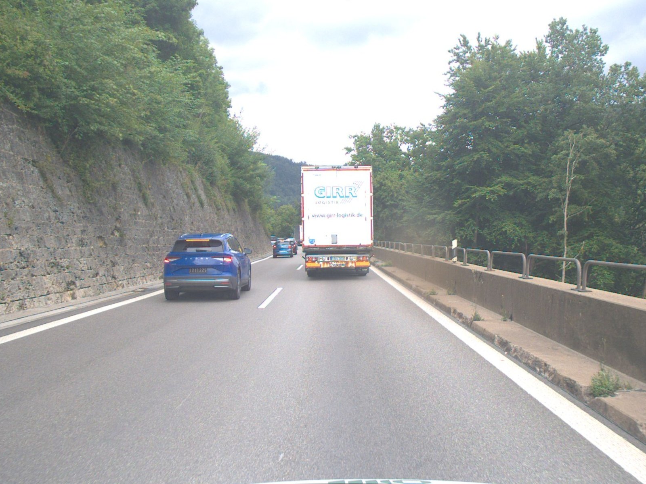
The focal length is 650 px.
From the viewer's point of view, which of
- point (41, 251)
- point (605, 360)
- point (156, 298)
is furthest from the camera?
point (156, 298)

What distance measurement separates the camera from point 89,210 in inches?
727

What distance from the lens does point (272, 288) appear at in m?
19.9

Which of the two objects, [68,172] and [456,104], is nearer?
[68,172]

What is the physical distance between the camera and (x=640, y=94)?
50.2 m

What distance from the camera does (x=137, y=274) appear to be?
840 inches

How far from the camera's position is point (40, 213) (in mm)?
15351

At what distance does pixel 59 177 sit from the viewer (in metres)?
17.0

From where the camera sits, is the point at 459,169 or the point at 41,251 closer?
the point at 41,251

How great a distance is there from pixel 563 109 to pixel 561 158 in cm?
1352

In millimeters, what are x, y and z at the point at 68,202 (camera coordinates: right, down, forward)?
(-6585, -982, 17099)

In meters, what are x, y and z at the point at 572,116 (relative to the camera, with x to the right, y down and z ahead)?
(20.04, -9.60, 51.65)

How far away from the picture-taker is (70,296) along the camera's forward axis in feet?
51.8

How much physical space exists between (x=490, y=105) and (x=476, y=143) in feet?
12.0

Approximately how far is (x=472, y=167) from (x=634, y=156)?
12.9m

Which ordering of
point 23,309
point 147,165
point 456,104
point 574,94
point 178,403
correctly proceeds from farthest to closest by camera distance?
point 456,104 → point 574,94 → point 147,165 → point 23,309 → point 178,403

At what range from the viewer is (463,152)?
59715 mm

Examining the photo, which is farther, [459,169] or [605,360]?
[459,169]

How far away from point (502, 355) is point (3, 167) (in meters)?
11.2

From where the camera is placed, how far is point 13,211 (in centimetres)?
1395

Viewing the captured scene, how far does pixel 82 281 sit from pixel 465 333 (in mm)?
10446

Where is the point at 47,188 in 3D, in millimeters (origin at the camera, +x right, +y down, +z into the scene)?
(-6649, -1222, 15955)

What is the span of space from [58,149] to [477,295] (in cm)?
1138
